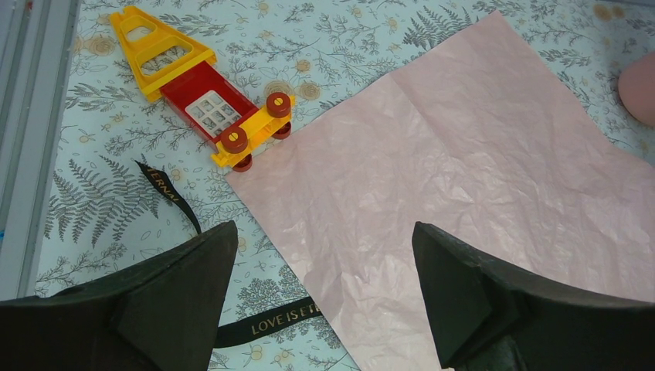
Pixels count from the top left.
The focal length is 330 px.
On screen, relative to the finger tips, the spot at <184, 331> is lower.
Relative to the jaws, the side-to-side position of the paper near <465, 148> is 7.6 inches right.
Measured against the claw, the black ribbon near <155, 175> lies left.
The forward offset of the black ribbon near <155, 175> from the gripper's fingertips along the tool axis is 6.5 inches.
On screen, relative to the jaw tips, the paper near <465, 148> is higher.
